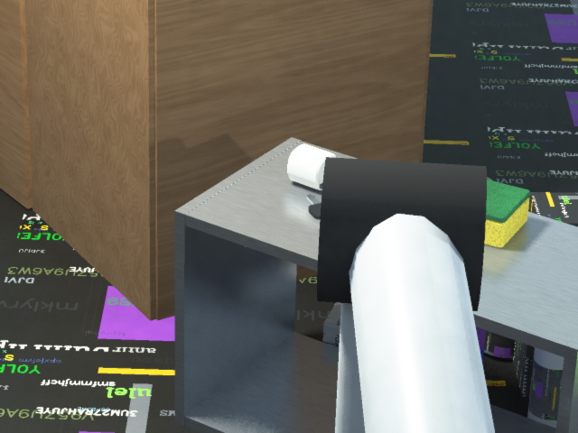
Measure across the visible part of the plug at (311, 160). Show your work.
True size: about 3.7 cm
Endpoints: (303, 183), (316, 147)
Apparent size = sqrt((316 - 303)^2 + (183 - 147)^2) = 38 px
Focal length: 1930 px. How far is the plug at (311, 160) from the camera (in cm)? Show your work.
Distance from the camera = focal length * true size / apparent size = 1930 * 3.7 / 38 = 187.9 cm
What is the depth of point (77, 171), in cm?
220.8
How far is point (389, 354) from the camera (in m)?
1.239
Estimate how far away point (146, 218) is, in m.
2.076
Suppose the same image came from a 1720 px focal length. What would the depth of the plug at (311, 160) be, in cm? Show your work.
Distance from the camera = focal length * true size / apparent size = 1720 * 3.7 / 38 = 167.5 cm
